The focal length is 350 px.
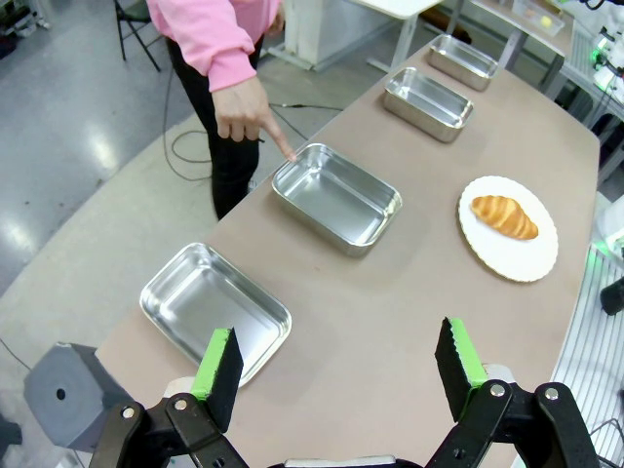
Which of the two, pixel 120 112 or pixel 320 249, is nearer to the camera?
pixel 320 249

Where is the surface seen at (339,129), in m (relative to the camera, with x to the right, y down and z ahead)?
(0.055, -0.216, 0.672)

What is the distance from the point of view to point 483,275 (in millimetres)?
543

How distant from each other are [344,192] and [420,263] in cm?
17.5

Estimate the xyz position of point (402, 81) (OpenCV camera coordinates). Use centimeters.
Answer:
(20.4, -35.7, 72.8)

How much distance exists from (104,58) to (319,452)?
2.971 m

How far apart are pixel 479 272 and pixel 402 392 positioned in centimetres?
24.1

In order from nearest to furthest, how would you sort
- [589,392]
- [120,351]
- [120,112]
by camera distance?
[120,351] < [589,392] < [120,112]

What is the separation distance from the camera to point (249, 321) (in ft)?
1.572

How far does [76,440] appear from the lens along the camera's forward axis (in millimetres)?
725

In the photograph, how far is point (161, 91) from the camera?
2.014 m

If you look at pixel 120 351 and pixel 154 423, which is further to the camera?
pixel 120 351

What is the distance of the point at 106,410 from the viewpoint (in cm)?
78.9

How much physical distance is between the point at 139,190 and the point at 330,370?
5.112 feet

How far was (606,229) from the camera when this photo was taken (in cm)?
75.6

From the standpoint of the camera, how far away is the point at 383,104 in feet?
2.367

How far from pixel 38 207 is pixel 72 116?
28.59 inches

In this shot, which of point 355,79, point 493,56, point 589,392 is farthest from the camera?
point 493,56

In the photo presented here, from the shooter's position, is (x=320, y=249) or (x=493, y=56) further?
(x=493, y=56)

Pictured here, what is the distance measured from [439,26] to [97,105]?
8.804ft

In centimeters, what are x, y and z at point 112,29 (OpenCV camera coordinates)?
(-178.7, -187.8, 241.2)

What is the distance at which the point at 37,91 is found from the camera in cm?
202.4

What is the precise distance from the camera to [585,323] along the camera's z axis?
66.2cm
